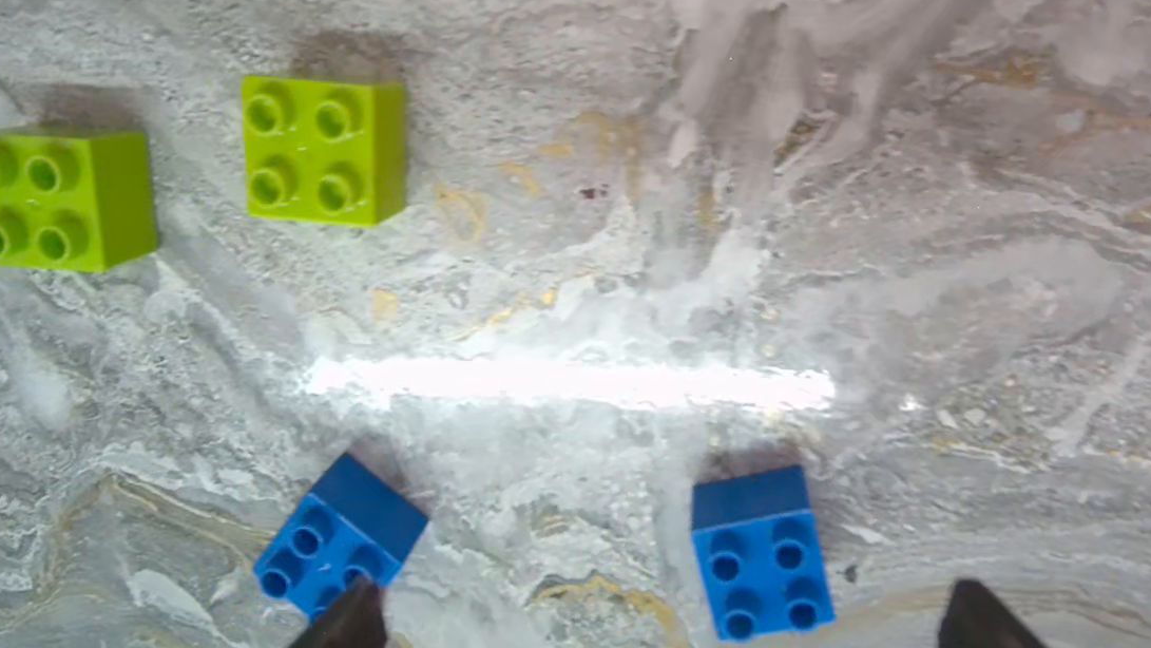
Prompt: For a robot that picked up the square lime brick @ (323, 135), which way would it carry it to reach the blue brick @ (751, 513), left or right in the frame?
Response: right

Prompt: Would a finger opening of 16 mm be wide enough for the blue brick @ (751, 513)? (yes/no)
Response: no

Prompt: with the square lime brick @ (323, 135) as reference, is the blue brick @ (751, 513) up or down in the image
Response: down

